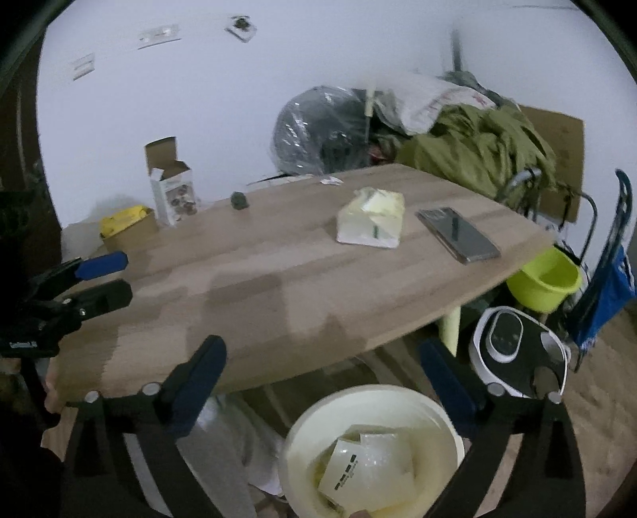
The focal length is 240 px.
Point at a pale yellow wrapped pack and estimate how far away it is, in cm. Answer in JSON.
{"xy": [372, 223], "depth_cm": 32.8}
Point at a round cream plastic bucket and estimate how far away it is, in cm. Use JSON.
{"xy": [303, 430], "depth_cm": 26.4}
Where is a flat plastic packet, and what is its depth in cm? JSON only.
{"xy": [358, 470], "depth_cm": 27.2}
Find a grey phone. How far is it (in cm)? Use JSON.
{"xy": [458, 235], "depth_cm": 33.0}
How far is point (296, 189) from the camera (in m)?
0.626
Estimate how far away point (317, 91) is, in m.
0.754
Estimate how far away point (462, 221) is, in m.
0.366
